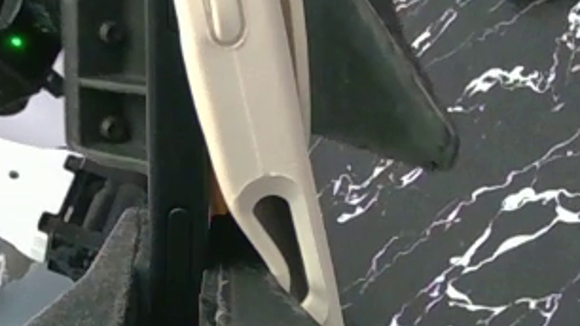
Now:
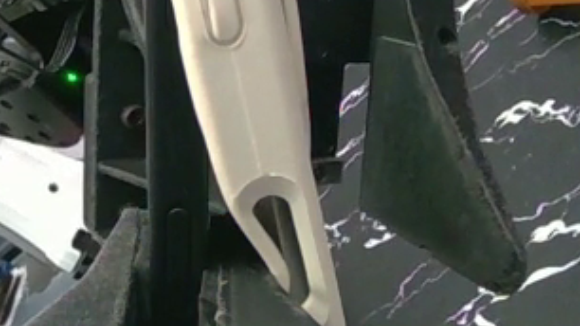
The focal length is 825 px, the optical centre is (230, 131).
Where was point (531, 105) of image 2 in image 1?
[500, 72]
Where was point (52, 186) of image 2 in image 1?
[12, 173]
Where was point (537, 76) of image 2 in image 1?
[506, 43]
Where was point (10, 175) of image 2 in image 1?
out of view
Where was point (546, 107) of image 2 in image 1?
[515, 73]
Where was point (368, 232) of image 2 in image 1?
[341, 206]
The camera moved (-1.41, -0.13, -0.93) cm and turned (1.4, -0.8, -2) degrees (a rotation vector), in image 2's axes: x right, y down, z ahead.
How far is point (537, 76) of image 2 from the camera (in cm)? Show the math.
Match in image 1: (506, 43)
Lens distortion: small
Without the rotation = (506, 43) rotated by (-1.4, 0.8, 2) degrees = (521, 73)
Parallax in x = 521 - 537 = -16 px
Pixels from centre = 521 - 230 = 291 px
Depth = (focal length * move right - pixels from centre * move ahead) / parallax = (825 * (-1.41) - 291 * (-0.93)) / (-16) = (-1163.25 - (-270.63)) / (-16) = -892.62 / (-16) = 55.8 cm
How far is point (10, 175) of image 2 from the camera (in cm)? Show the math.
Match in image 1: out of view, so can't triangulate
Depth by eye: about 53.3 cm
